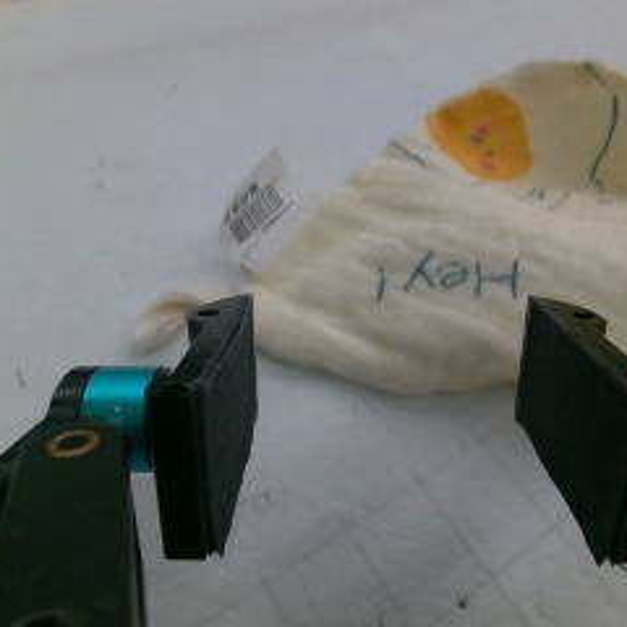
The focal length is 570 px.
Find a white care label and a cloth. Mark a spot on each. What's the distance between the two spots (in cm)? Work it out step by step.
White care label: pixel (267, 205), depth ≈ 16.2 cm
Cloth: pixel (578, 189), depth ≈ 16.2 cm
Gap in the image plane ≈ 8.9 cm
Depth gap = 16.2 − 16.2 = 0.0 cm
Distance = √(gap in the image plane² + depth gap²) = √(8.9² + 0.0²) = 8.9 cm
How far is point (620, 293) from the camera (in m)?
0.121
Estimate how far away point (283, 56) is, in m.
0.243
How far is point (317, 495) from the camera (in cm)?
12.4
